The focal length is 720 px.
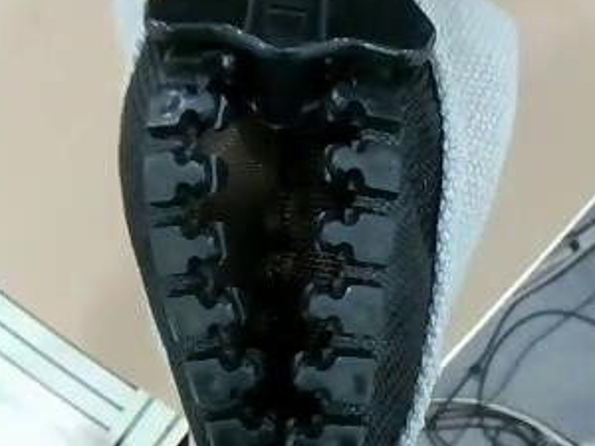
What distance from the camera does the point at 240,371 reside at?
85 millimetres

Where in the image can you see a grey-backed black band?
(284,262)

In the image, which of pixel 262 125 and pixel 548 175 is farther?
pixel 548 175

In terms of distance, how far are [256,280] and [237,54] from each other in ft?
0.092

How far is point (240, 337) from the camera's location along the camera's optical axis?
0.283 ft

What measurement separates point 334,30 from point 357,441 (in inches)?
1.97

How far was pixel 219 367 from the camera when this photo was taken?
8.5 cm

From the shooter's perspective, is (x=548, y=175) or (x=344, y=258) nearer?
(x=344, y=258)

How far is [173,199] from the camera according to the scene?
85 mm

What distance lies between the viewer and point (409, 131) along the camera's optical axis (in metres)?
0.086

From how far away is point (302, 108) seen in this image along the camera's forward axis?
0.295 feet

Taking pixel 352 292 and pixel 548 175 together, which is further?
pixel 548 175

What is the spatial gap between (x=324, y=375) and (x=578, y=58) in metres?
0.338

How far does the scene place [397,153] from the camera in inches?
3.29

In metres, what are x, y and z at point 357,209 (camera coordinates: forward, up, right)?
(0.083, 0.002, 0.007)

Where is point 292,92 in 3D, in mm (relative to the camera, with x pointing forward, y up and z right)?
(89, 16, -1)

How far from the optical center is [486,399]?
1295 millimetres

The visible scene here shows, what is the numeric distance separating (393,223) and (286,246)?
1.5cm
